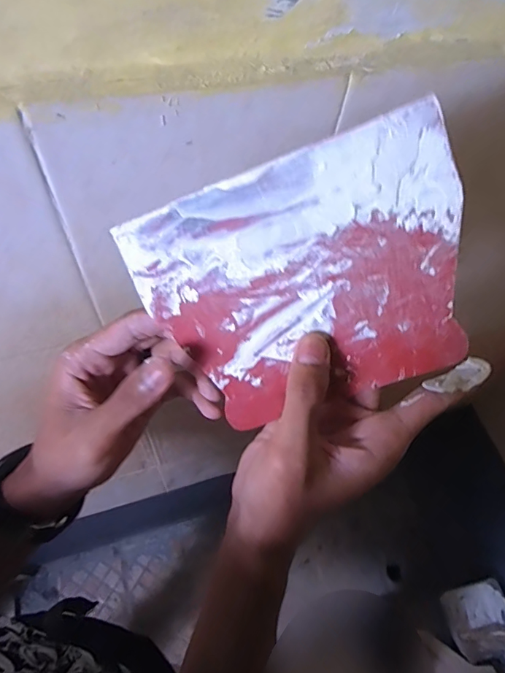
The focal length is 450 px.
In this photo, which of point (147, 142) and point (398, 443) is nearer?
point (398, 443)

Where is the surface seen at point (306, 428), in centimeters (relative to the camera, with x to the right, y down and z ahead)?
(2.8, 4.7, 23.1)

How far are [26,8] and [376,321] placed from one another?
0.23 metres

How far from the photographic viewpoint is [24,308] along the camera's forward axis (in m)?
0.39

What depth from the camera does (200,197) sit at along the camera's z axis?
9.25 inches

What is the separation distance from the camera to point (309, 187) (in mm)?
229

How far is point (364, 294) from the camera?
24.0 centimetres

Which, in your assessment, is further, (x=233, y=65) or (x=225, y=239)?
(x=233, y=65)

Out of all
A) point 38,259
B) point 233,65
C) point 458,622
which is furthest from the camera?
point 458,622

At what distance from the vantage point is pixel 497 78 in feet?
1.07

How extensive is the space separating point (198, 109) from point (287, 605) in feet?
5.41

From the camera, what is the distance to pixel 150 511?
1.55 metres

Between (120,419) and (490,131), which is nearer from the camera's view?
(120,419)

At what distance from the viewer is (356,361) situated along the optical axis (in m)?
0.25

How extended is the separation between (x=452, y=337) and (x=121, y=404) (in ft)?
0.60

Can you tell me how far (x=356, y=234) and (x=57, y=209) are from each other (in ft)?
0.68

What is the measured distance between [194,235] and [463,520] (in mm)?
1536

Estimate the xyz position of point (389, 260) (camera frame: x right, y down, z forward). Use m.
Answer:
(0.071, -0.039, 0.235)

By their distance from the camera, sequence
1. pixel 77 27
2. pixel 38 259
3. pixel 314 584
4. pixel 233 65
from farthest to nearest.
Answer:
1. pixel 314 584
2. pixel 38 259
3. pixel 233 65
4. pixel 77 27

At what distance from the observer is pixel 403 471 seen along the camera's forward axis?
5.305 feet

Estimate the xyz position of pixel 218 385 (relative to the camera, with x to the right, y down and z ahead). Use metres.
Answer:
(-0.020, 0.028, 0.261)

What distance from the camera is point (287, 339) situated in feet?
0.82

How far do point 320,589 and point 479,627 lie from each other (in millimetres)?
483
